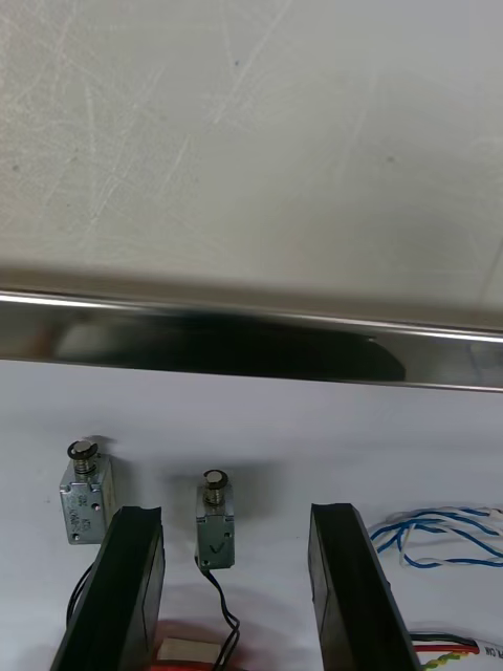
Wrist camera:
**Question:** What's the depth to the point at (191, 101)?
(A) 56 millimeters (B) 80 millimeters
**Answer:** (B)

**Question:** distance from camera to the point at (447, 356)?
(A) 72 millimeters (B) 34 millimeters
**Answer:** (A)

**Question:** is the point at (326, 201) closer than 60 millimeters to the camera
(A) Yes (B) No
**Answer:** (B)

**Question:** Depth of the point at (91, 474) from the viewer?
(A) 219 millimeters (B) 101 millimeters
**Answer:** (B)

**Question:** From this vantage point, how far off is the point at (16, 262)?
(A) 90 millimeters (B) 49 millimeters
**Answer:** (A)

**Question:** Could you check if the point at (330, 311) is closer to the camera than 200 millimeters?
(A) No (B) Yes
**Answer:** (B)

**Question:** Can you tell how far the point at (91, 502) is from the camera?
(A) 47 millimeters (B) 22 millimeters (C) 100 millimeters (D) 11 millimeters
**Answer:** (C)

